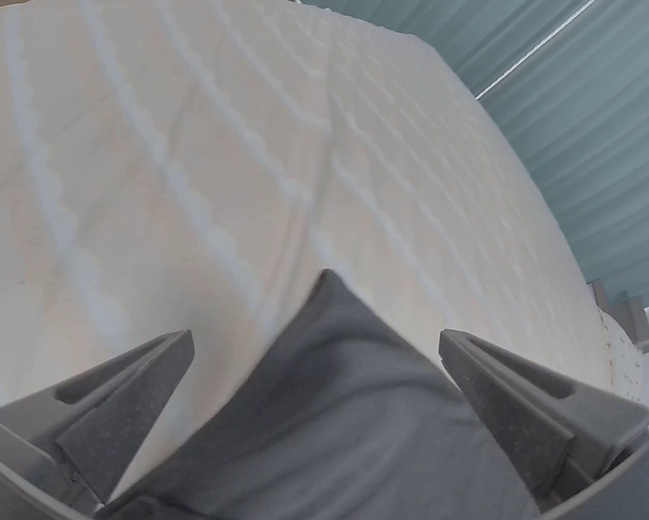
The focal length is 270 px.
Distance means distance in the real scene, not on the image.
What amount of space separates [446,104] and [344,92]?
0.413 metres

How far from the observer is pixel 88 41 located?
0.422 feet

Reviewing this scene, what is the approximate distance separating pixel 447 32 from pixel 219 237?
5.089 ft

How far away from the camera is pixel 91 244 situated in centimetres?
11.9

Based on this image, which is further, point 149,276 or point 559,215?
point 559,215

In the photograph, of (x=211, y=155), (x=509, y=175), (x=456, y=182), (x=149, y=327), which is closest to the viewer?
(x=149, y=327)

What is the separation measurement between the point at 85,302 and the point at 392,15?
173.6cm

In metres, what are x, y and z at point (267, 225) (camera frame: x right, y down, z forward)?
(-0.040, -0.024, 0.187)

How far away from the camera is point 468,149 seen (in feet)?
1.662

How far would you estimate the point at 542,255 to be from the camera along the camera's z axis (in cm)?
58.5

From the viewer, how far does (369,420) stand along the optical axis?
0.575ft

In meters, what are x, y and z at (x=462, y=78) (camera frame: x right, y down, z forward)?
(0.726, -0.893, 1.087)

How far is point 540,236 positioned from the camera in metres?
0.639

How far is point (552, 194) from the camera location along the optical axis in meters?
1.153

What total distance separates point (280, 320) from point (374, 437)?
105mm

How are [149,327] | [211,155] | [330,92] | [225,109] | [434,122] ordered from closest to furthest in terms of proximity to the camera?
[149,327] < [211,155] < [225,109] < [330,92] < [434,122]

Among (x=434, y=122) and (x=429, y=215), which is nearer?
(x=429, y=215)

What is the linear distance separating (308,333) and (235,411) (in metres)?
0.062

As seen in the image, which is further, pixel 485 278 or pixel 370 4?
pixel 370 4

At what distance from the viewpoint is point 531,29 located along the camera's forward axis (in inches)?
29.73

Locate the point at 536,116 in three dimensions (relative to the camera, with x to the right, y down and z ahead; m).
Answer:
(1.052, -0.642, 0.987)

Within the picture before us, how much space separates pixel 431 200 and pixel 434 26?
1.366 m

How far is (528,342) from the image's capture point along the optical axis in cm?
37.7
